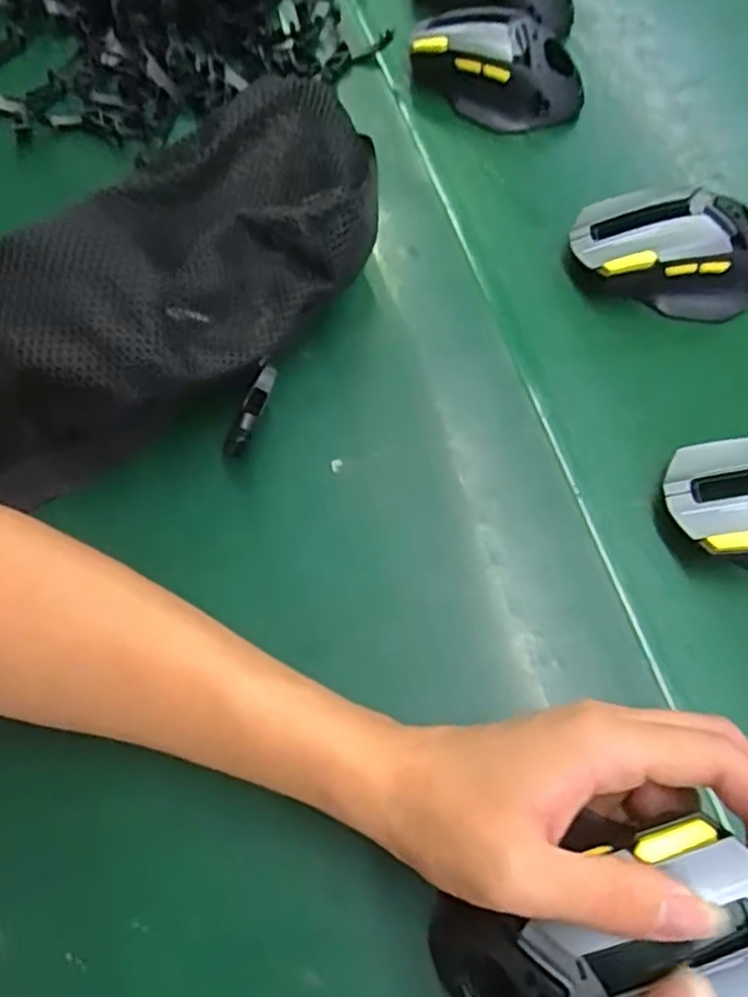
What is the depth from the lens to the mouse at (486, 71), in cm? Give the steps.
Edge pixels: (410, 71), (579, 71)
Real span across the view ≈ 10.8 cm
Span in the image = 579 - 410 = 169 px
Focal length ≈ 720 px
Depth = focal length · real span / span in the image = 720 · 10.8 / 169 = 46.0 cm
